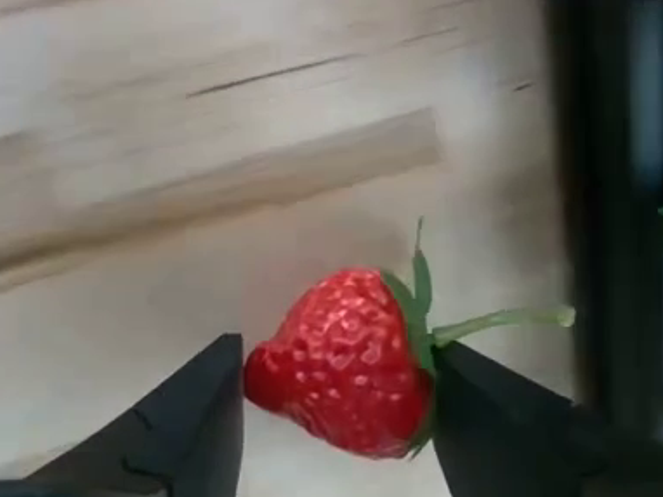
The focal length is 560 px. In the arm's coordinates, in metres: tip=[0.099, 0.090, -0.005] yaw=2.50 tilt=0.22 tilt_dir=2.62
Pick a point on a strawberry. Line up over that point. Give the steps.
Strawberry: at (339, 360)
Where the gripper would land: (347, 357)
Gap right in the image ≈ -0.006 m
Gap up in the image ≈ 0.006 m
Image right, in the arm's axes = (cos(yaw), sin(yaw)) = (cos(2.50), sin(2.50)) = (-0.801, 0.598)
Image up, in the arm's axes = (-sin(yaw), cos(yaw)) = (-0.598, -0.801)
Move = gap right * image right + gap up * image up = -0.006 * (-0.801, 0.598) + 0.006 * (-0.598, -0.801) = (0.001, -0.008) m
Goal = tip + move = (0.099, 0.090) + (0.001, -0.008) = (0.100, 0.082) m
Length of the move = sqrt(0.001^2 + (-0.008)^2) = 0.008 m
Already lined up (within 0.02 m)? 0.008 < 0.02, so yes
